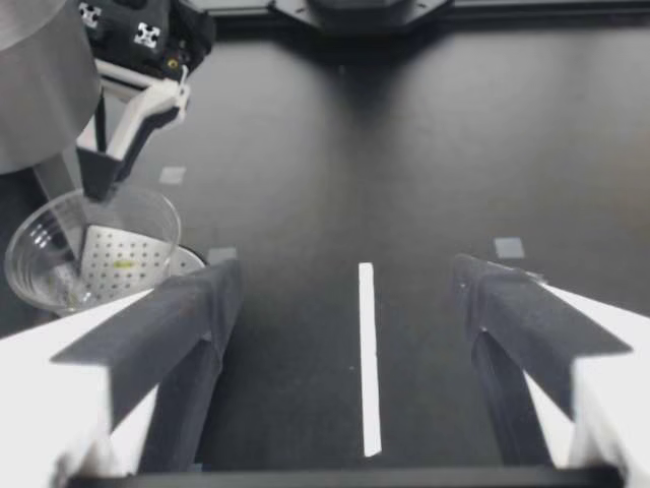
<question>which is nearer, the point at <410, 204> or the point at <30, 113>
Format: JSON</question>
<answer>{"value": "point at <30, 113>"}</answer>
<question>Which of the point at <326, 19> and the point at <442, 386> is the camera farther from? Format: JSON</question>
<answer>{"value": "point at <326, 19>"}</answer>
<question>In the actual world, the point at <326, 19> is how far from the point at <37, 275> (cm)? Roughly is fine. Format: JSON</question>
<answer>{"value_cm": 37}</answer>
<question>Which is the more faraway one, the point at <459, 74> or the point at <595, 164>? Format: JSON</question>
<answer>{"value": "point at <459, 74>"}</answer>
<question>what is distance of the point at <37, 275> to the camera
[cm] Roughly is fine. Format: JSON</question>
<answer>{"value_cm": 38}</answer>
<question>distance the point at <410, 204> and the point at <30, 113>
[cm] Roughly is fine. Format: JSON</question>
<answer>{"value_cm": 30}</answer>
